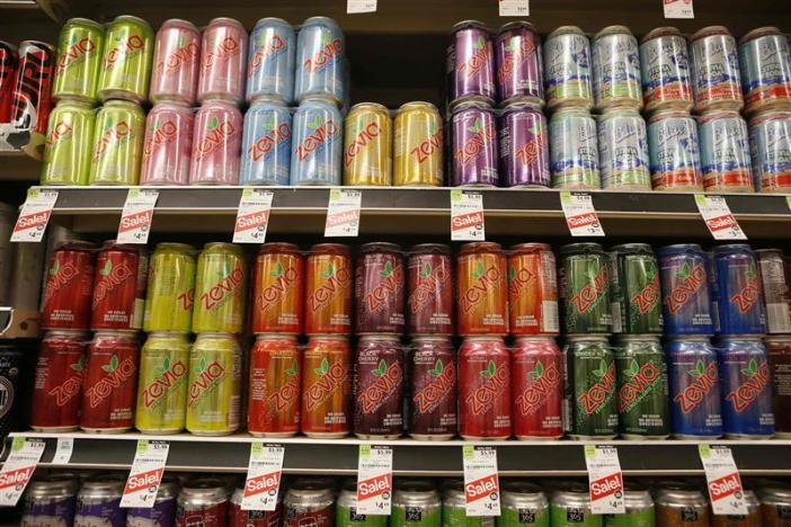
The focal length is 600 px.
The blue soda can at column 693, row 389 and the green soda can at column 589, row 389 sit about 5.0 inches from each other.
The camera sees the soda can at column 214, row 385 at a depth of 29.3 inches.
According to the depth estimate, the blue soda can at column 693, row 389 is 28.7 inches from the camera.
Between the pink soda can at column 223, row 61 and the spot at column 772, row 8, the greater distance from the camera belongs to the spot at column 772, row 8.
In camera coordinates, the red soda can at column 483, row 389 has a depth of 28.4 inches.
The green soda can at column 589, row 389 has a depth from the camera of 28.7 inches.
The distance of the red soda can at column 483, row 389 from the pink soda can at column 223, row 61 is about 21.6 inches.
